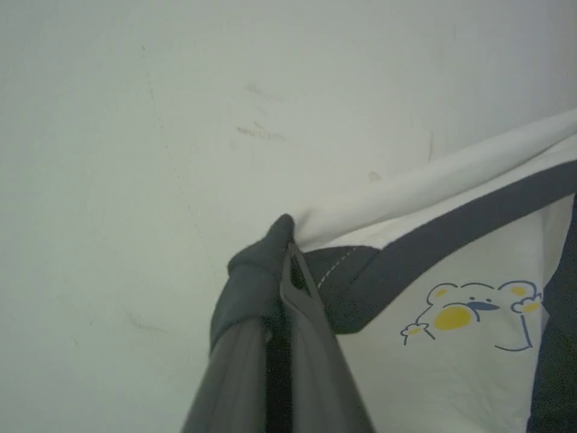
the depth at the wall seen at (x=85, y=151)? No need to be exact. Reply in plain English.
In this image, the depth of the wall seen at (x=85, y=151) is roughly 0.15 meters.

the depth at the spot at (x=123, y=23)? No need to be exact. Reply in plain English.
In this image, the depth of the spot at (x=123, y=23) is roughly 0.14 meters.

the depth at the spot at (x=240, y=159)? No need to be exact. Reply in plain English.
In this image, the depth of the spot at (x=240, y=159) is roughly 0.18 meters.

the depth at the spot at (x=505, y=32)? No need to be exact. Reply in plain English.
In this image, the depth of the spot at (x=505, y=32) is roughly 0.22 meters.

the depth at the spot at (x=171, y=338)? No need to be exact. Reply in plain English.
In this image, the depth of the spot at (x=171, y=338) is roughly 0.21 meters.

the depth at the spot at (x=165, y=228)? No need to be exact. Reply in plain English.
In this image, the depth of the spot at (x=165, y=228) is roughly 0.18 meters.

